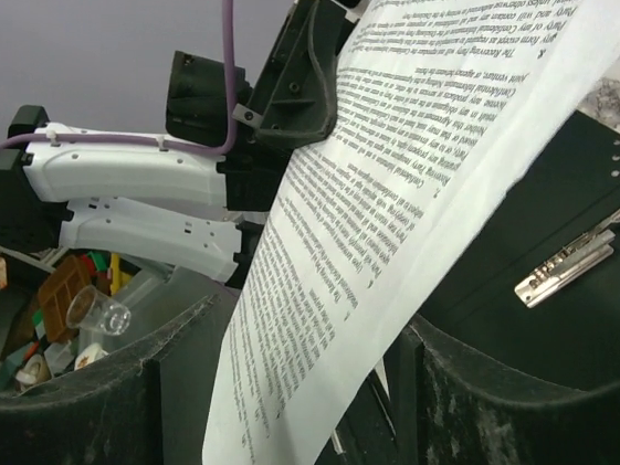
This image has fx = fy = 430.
[INFO] depth reading for the metal clip at 573,268: 44.0 cm
[INFO] depth reading for the spot at pixel 378,103: 19.0 cm
[INFO] depth reading for the spot at pixel 312,234: 19.2 cm
[INFO] depth reading for the spot at pixel 355,373: 12.6 cm
[INFO] depth reading for the spot at pixel 275,157: 39.8 cm
[INFO] depth reading for the spot at pixel 108,309: 90.0 cm
[INFO] distance from the spot at pixel 184,59 to the spot at pixel 322,278: 26.3 cm
